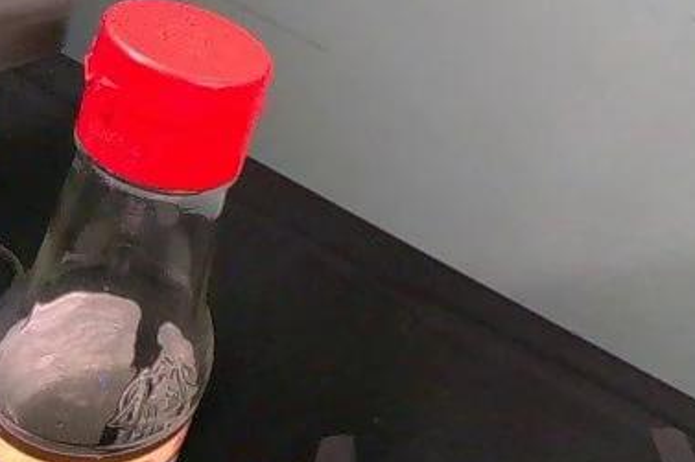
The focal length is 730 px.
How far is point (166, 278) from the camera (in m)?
0.146
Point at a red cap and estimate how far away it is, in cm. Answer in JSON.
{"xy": [177, 78], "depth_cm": 11.8}
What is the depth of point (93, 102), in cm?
12.3
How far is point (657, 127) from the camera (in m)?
0.652
